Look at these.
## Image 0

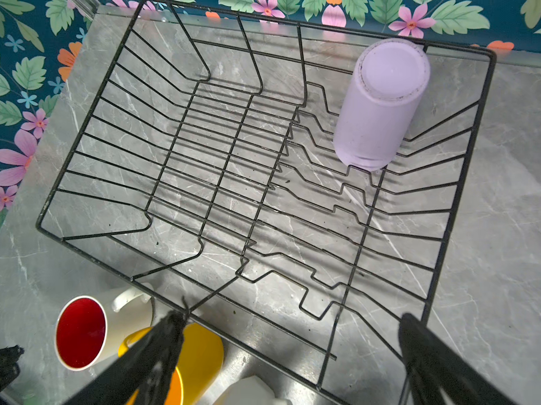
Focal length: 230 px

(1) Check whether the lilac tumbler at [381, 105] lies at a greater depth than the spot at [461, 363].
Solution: yes
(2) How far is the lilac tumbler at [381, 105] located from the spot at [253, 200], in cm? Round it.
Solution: 23 cm
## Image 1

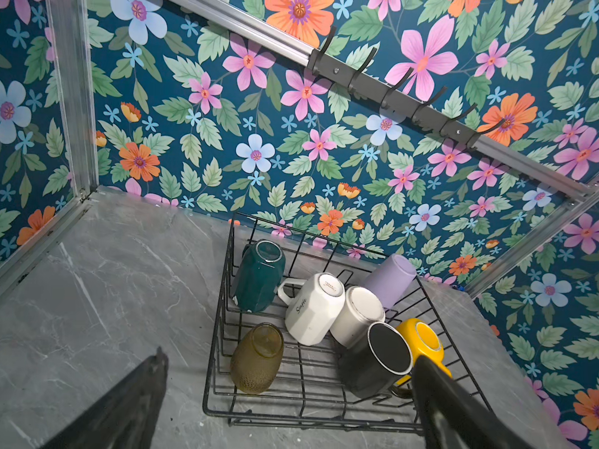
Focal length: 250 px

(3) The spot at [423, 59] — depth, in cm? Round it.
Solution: 49 cm
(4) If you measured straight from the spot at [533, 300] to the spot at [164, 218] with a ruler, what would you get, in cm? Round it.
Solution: 104 cm
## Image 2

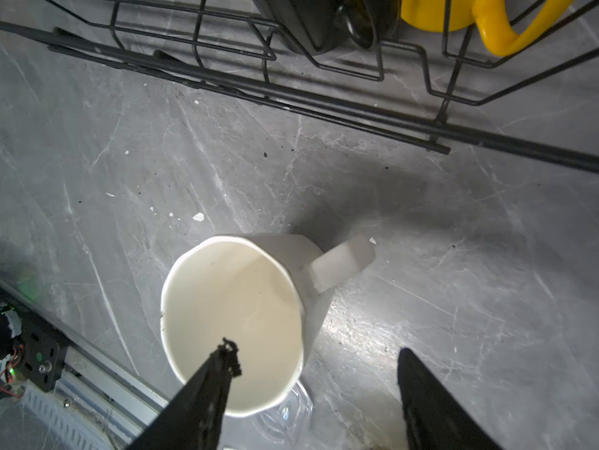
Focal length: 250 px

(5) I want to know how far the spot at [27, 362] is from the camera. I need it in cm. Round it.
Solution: 34 cm
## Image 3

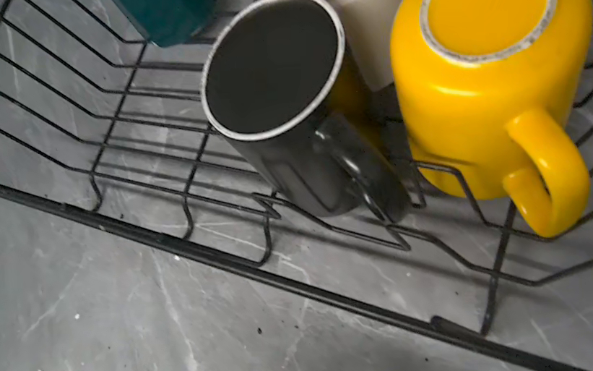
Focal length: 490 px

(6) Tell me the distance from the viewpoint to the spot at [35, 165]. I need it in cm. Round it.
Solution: 49 cm
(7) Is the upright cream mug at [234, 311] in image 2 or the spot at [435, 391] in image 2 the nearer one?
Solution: the spot at [435, 391] in image 2
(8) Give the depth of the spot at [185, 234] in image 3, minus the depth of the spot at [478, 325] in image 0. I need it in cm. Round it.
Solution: 12 cm
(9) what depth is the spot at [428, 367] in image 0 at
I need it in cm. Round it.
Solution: 7 cm
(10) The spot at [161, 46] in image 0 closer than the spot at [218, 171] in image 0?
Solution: no
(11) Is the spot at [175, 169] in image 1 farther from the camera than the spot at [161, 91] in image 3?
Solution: yes
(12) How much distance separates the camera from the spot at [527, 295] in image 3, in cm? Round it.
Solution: 28 cm
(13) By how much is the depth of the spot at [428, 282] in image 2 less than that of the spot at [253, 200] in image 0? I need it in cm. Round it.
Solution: 16 cm
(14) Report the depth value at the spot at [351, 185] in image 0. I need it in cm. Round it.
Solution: 32 cm
